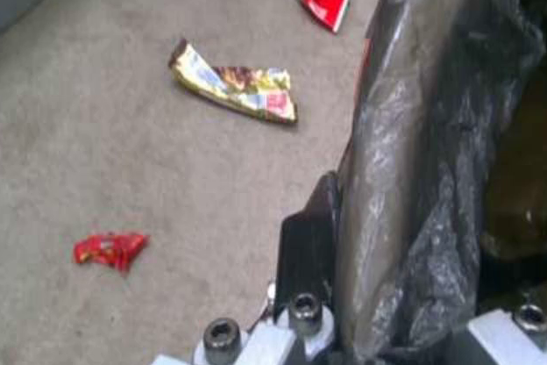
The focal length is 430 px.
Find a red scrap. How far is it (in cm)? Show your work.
Pixel: (110, 250)
Edge pixels: (73, 252), (140, 252)
Span in pixels = 140 - 73 = 67 px
Real span ≈ 6.9 cm
Distance from the camera = focal length × real span / span in pixels = 430 × 6.9 / 67 = 44.3 cm
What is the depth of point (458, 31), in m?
0.117
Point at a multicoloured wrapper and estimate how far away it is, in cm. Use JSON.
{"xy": [237, 85], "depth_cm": 65.2}
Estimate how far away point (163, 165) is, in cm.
55.7
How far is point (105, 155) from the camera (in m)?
0.543
